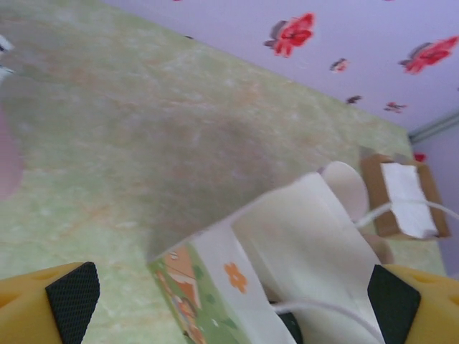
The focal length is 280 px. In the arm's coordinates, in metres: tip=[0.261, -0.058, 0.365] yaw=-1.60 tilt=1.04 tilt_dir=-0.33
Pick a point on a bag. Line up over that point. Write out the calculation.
Bag: at (287, 243)
Spot straight below the gripper: (115, 296)
Gap right in the picture ≈ 0.164 m
Gap up in the picture ≈ 0.059 m
Picture right, in the arm's axes = (cos(yaw), sin(yaw)) = (cos(-1.60), sin(-1.60)) = (-0.029, -1.000)
Picture up, in the arm's axes = (-sin(yaw), cos(yaw)) = (1.000, -0.029)
Move = gap right × picture right + gap up × picture up = 0.164 × (-0.029, -1.000) + 0.059 × (1.000, -0.029) = (0.054, -0.166) m
New position = tip + move = (0.261, -0.058) + (0.054, -0.166) = (0.315, -0.224) m
Length of the move = √(0.054² + (-0.166)²) = 0.175 m
Lined up before moving (within 0.02 m)? 0.175 ≥ 0.02, so no
